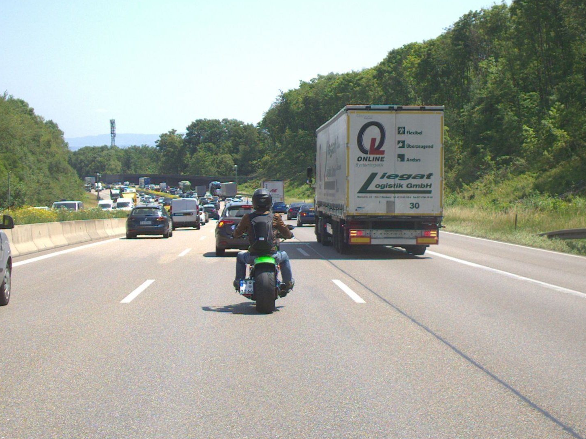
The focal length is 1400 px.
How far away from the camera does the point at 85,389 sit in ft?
36.0

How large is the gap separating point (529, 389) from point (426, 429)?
2.22 meters

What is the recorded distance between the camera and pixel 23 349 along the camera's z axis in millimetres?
13850

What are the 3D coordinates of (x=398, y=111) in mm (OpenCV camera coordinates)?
(2706, -2742, 35855)

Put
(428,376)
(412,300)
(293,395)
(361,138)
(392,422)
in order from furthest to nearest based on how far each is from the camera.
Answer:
(361,138) → (412,300) → (428,376) → (293,395) → (392,422)

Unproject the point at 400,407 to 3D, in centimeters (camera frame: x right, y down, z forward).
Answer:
(78, 135, 1017)

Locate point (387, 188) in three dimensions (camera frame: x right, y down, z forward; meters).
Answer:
(2.43, -0.80, 35.92)

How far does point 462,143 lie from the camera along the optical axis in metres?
36.0

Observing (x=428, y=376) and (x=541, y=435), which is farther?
(x=428, y=376)

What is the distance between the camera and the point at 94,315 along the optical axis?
17.8 meters

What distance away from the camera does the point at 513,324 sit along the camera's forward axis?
56.2 ft

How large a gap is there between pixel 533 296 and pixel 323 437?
1324 centimetres

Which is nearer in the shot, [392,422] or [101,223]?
[392,422]

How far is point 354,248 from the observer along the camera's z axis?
127 feet

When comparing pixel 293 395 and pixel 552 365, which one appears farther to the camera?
pixel 552 365

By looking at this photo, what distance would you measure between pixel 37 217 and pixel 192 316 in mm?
23749

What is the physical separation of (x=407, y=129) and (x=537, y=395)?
2524 cm

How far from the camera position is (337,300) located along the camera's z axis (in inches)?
816

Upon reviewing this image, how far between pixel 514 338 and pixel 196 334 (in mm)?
3495

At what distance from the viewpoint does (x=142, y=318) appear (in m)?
17.2

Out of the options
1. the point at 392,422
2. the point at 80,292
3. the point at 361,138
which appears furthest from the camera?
the point at 361,138

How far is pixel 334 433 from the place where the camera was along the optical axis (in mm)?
9075

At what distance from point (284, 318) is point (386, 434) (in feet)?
28.0
